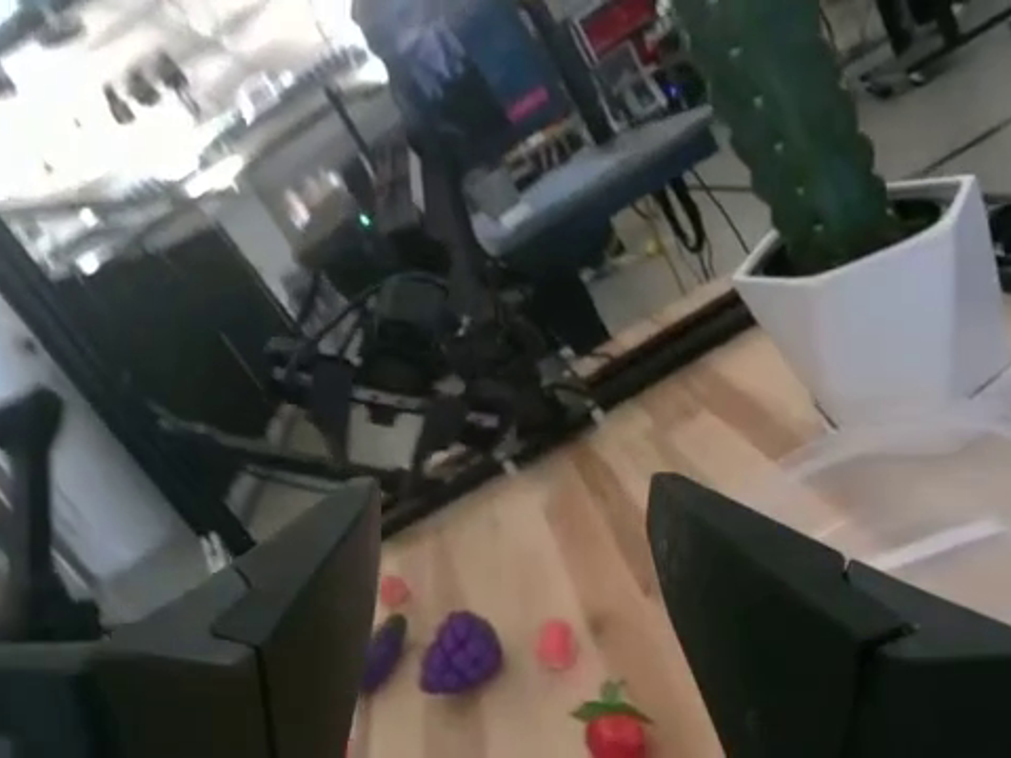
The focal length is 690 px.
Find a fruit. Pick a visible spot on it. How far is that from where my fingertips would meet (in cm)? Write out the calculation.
Where the fingertips would meet: pixel (518, 500), depth ≈ 10.9 cm
Fruit: pixel (464, 660), depth ≈ 46.1 cm
Forward = object depth - fingertip depth = 46.1 - 10.9 = 35.2 cm
Right of the fingertips ≈ -0.2 cm
Down from the fingertips ≈ 16.8 cm
Straight-line distance = sqrt(forward^2 + right^2 + down^2) = sqrt(35.2^2 + (-0.2)^2 + 16.8^2) = 39.0 cm
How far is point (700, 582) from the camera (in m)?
0.088
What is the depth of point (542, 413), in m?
0.729
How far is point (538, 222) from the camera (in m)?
1.102
